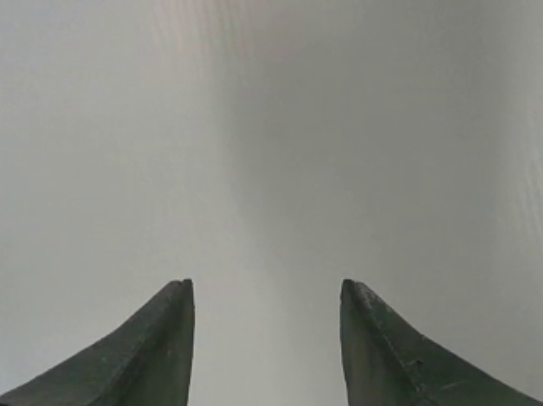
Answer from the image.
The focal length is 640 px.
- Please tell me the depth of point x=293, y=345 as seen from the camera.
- 283 millimetres.
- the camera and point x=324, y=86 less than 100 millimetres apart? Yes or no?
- No.
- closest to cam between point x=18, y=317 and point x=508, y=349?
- Point x=508, y=349.
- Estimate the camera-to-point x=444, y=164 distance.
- 233 millimetres.
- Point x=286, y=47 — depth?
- 251 millimetres.
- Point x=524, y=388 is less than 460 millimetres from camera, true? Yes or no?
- Yes.
